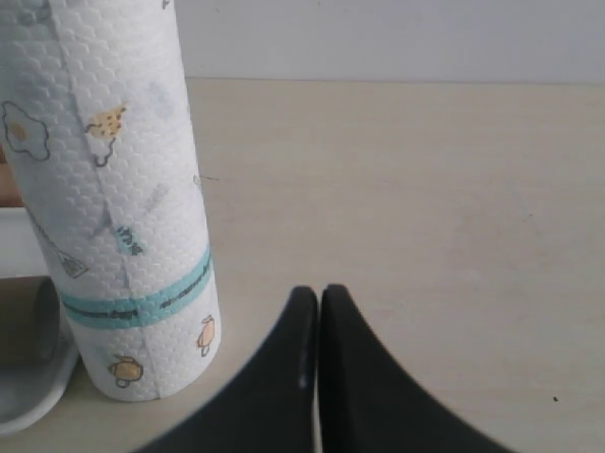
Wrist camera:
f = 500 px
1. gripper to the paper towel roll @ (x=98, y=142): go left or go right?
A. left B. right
A.
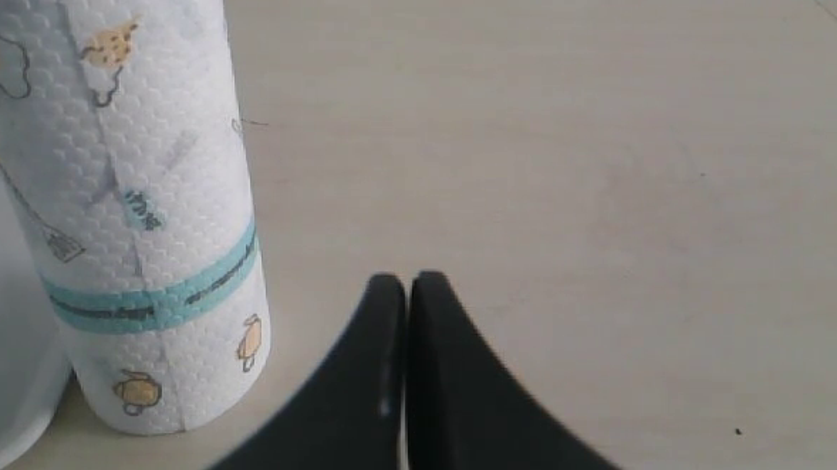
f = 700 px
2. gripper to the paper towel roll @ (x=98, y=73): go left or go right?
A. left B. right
A.
